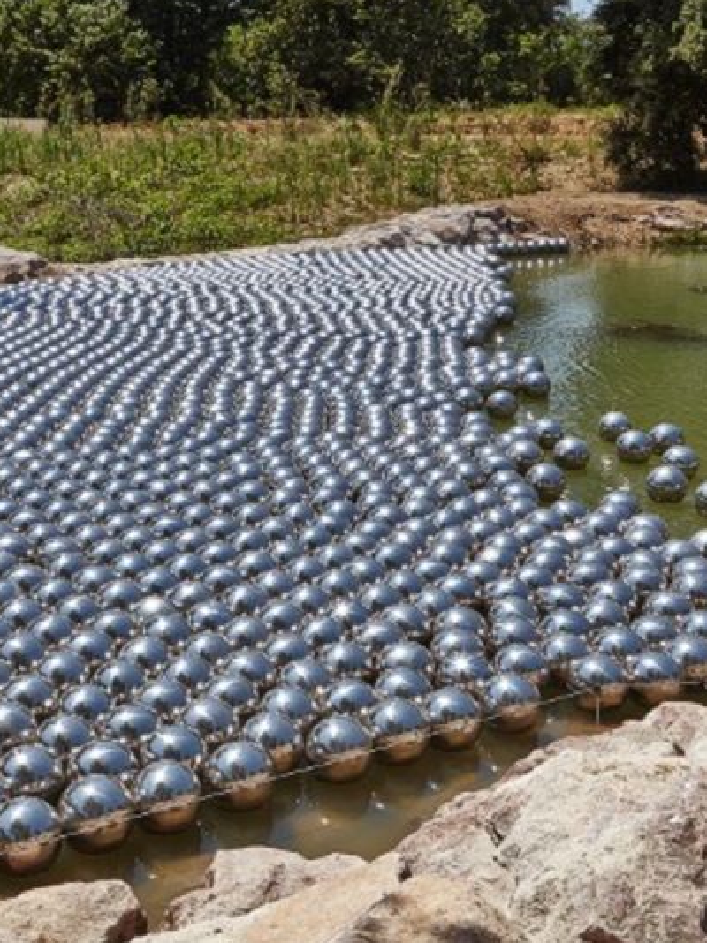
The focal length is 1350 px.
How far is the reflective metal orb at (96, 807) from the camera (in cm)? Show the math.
Edge pixels: (96, 774), (96, 849)
Physical span: about 26.5 cm
Span in the image = 849 - 774 = 75 px
Distance = focal length * physical span / span in the image = 1350 * 26.5 / 75 = 477.0 cm
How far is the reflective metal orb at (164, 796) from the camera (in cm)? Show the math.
Edge pixels: (168, 760), (168, 831)
Physical span: about 25.5 cm
Span in the image = 831 - 760 = 71 px
Distance = focal length * physical span / span in the image = 1350 * 25.5 / 71 = 484.9 cm
